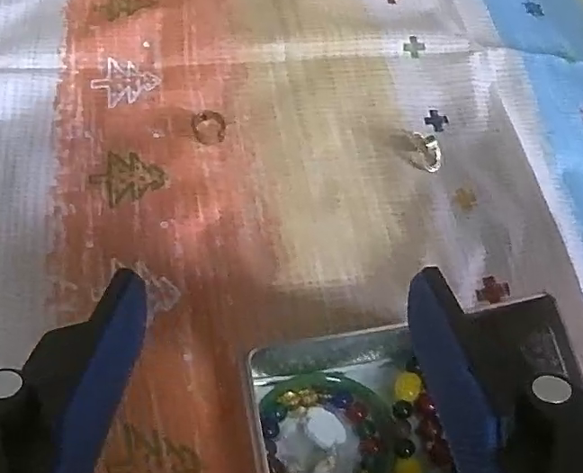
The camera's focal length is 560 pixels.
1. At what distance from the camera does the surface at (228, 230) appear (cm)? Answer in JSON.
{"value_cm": 28.6}
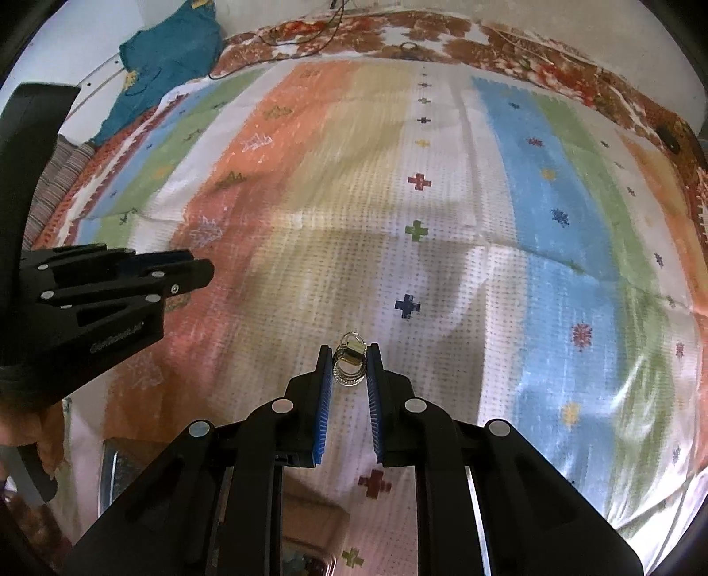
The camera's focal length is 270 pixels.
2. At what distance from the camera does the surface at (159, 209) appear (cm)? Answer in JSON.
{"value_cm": 24.4}
